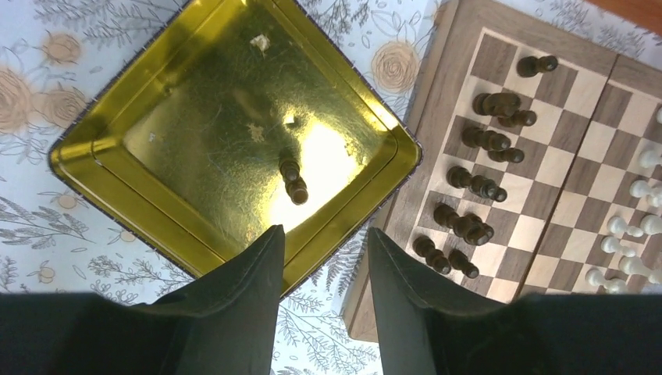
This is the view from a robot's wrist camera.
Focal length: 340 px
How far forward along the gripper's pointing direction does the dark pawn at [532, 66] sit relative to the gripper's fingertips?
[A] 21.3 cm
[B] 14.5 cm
B
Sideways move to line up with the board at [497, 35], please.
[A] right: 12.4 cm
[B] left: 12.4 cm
A
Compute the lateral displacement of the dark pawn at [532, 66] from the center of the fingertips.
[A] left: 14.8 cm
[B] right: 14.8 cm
B
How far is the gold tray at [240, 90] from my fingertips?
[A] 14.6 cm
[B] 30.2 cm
A
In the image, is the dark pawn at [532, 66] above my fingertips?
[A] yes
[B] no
A
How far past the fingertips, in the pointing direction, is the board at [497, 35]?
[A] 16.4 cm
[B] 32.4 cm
A
